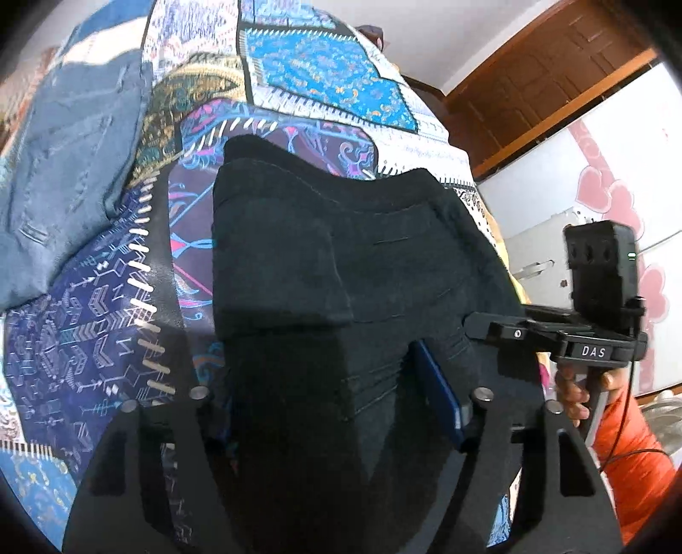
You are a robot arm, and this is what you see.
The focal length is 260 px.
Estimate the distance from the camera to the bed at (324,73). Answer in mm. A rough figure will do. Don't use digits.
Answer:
Two hundred eighty-nine millimetres.
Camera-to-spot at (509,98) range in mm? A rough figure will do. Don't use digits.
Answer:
One thousand three hundred thirty-two millimetres.
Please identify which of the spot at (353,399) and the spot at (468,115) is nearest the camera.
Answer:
The spot at (353,399).
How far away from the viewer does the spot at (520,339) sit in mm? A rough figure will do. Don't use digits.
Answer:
One hundred forty-four millimetres.
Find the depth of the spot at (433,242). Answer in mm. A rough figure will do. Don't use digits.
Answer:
One hundred seventy-nine millimetres.
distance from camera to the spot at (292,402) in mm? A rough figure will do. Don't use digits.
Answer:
Ninety-three millimetres.
